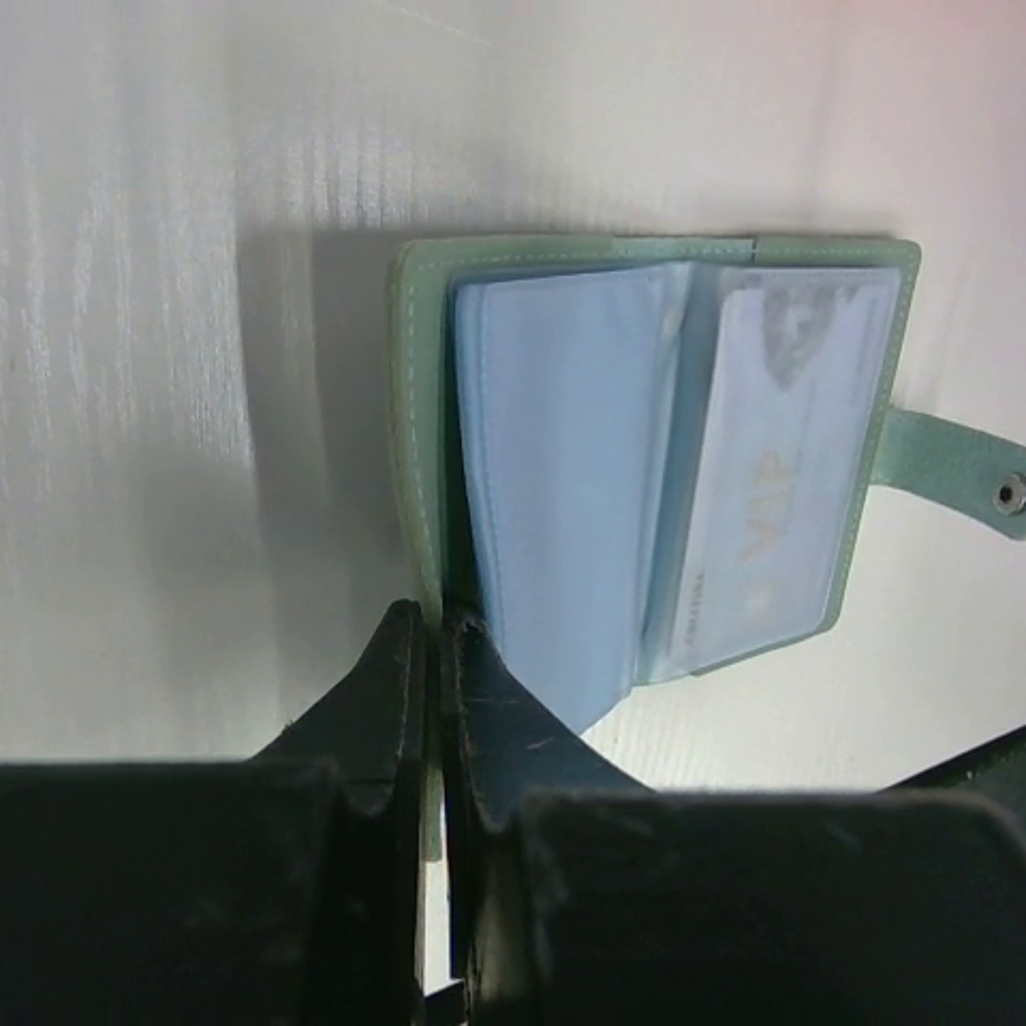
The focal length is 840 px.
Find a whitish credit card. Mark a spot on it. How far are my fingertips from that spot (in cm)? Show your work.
Where the fingertips would meet: pixel (437, 622), depth: about 14.9 cm
Whitish credit card: pixel (802, 332), depth: about 17.5 cm
Forward = object depth - fingertip depth = 17.5 - 14.9 = 2.6 cm
Right of the fingertips: about 7.7 cm
Down from the fingertips: about -5.8 cm
Distance = sqrt(forward^2 + right^2 + down^2) = sqrt(2.6^2 + 7.7^2 + (-5.8)^2) = 10.0 cm
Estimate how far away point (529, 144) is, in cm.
14.7
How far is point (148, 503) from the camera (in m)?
0.133
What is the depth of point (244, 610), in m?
0.148
